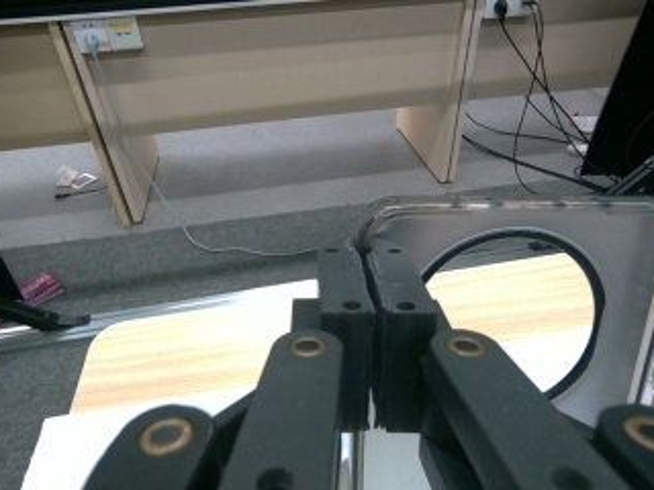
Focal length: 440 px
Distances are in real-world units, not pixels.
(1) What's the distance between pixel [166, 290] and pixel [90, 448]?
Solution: roughly 1.12 meters
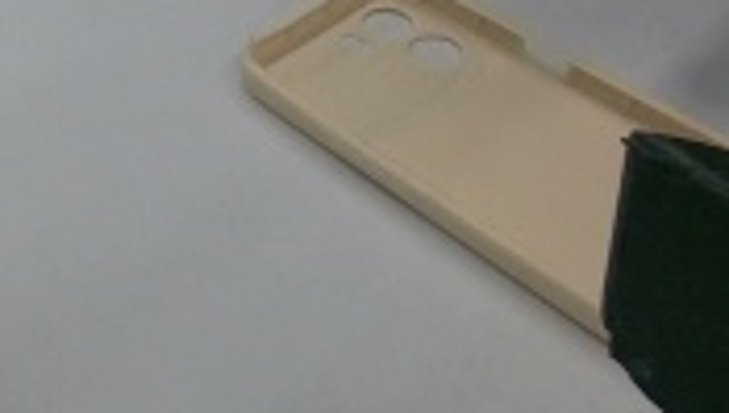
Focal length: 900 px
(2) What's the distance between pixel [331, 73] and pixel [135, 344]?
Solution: roughly 0.12 meters
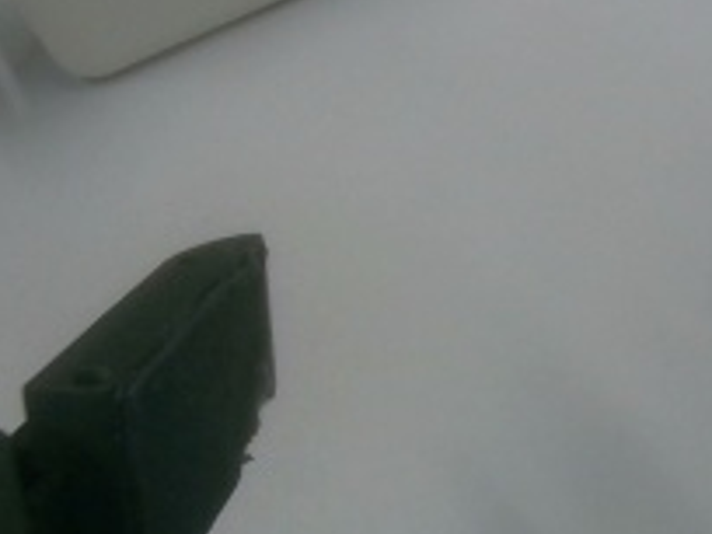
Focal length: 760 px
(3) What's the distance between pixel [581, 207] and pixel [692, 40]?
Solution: roughly 0.10 meters
